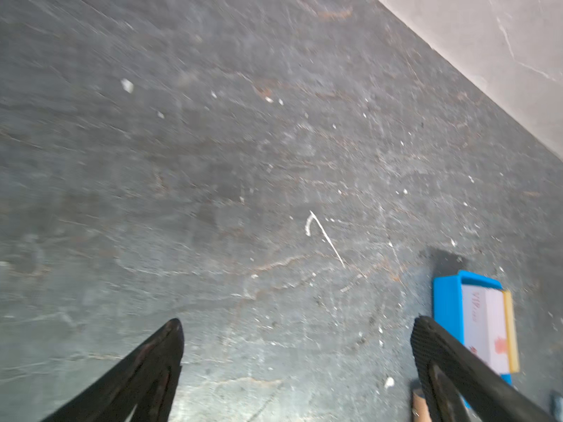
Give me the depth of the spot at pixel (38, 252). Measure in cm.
17.6 centimetres
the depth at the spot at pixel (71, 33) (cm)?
20.4 centimetres
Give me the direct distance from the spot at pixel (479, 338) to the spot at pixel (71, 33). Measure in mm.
484 millimetres
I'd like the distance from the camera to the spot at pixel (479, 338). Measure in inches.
10.0 inches
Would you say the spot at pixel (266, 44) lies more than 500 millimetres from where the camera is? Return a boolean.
false
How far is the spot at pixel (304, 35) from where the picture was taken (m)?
0.293 metres
